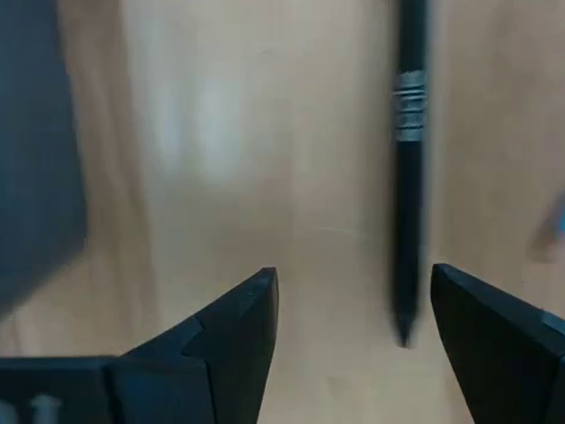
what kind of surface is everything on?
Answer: a light wood surface
Estimate, in the real 3D scene, the distance from the black pen at <409, 177> to pixel <445, 227>. In cm, please. Leave out the unit.
Answer: 2.0
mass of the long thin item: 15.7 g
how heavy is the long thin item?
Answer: the long thin item has a mass of 15.7 g.
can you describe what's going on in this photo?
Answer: a black pen-like object with a pointed tip and some pale markings lies on a light wood surface, with two dark gripper fingers reaching in from the bottom. there's a blurry dark grey shape on the left and a bit of something blue at the right edge.
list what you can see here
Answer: black pen-like object, two gripper fingers, dark grey shape, bit of something blue
Tell me the distance from the viewpoint to the black pen at <409, 177>. In cm, please. Leave out the unit.
Answer: 10.9
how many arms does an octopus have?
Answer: an octopus has eight arms.
Could you work out the distance between pixel <33, 205> and pixel <522, 385> (cm)? Leave out the unit.
Answer: 13.0
Find the depth of pixel <429, 349>. In cm, please. Leave out the unit.
Answer: 12.0
